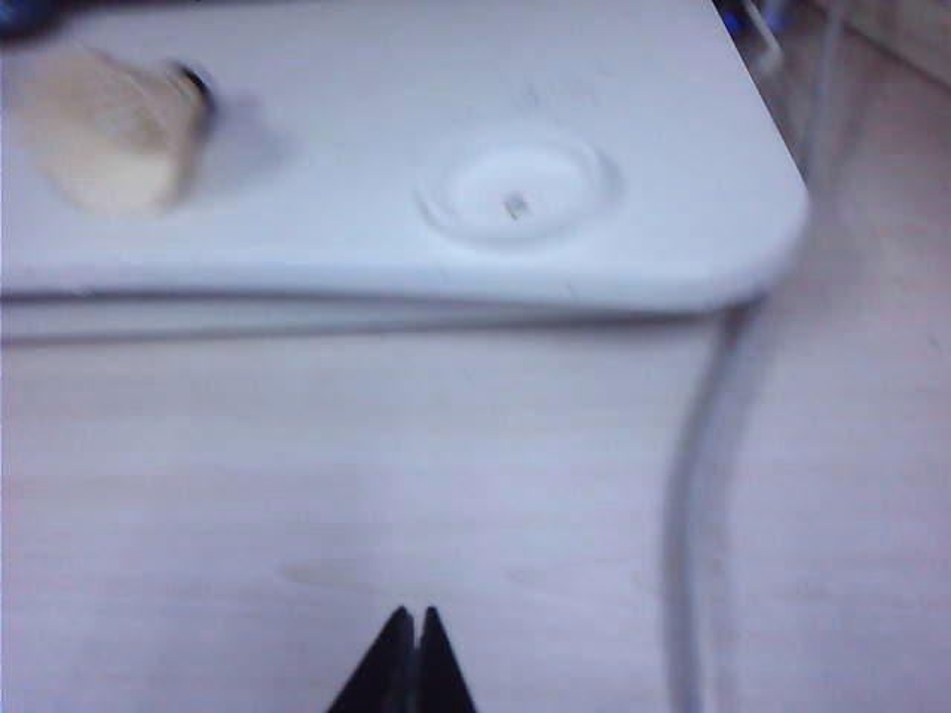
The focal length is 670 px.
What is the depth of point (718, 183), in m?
0.25
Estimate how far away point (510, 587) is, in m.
0.22
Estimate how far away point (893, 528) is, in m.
0.22
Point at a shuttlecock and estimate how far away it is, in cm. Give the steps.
Location: (109, 134)
Edges: (89, 208), (119, 59)
Span in the image = sqrt((119 - 89)^2 + (208 - 59)^2) = 152 px
Physical span ≈ 6.2 cm
Distance from the camera = focal length * physical span / span in the image = 670 * 6.2 / 152 = 27.3 cm
